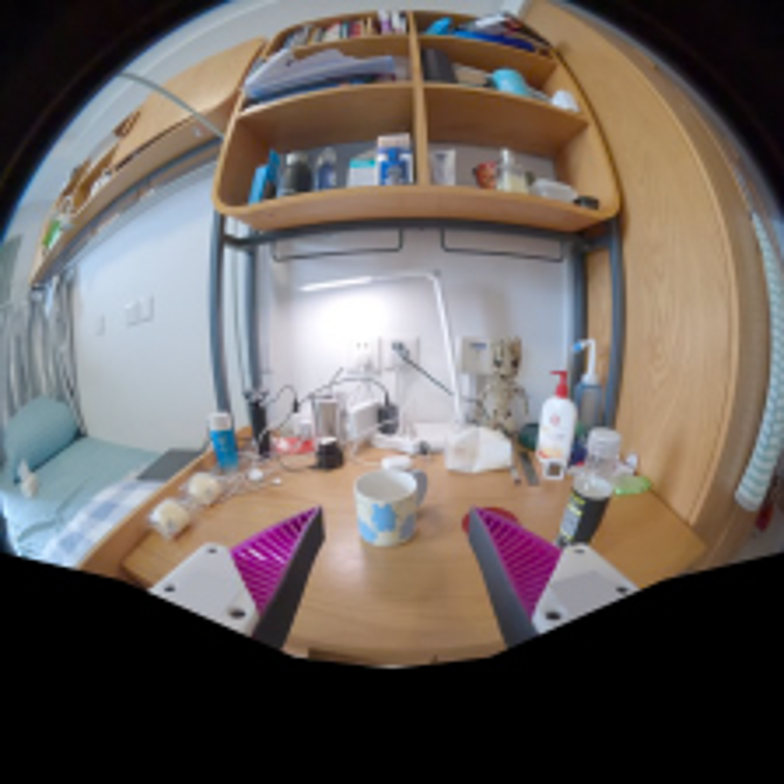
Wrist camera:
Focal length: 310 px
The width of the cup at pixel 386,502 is 7.6 cm.
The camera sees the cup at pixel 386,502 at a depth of 35.6 cm.
